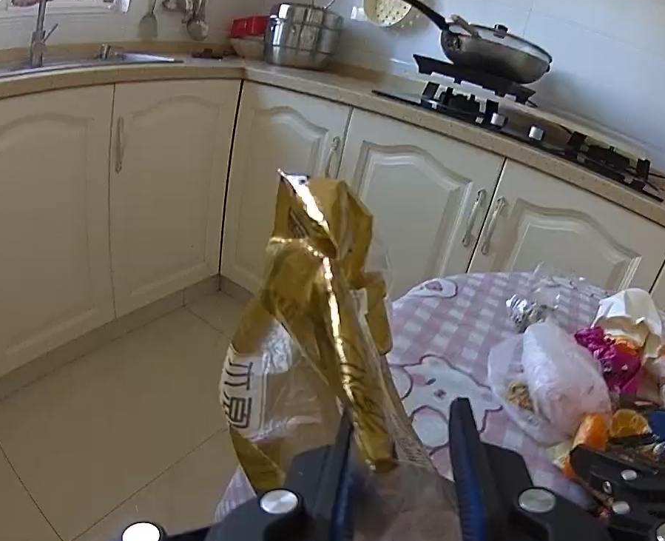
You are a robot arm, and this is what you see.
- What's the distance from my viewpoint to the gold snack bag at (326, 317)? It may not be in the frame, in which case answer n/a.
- 0.12 m
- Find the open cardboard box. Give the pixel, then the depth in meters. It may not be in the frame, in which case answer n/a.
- n/a
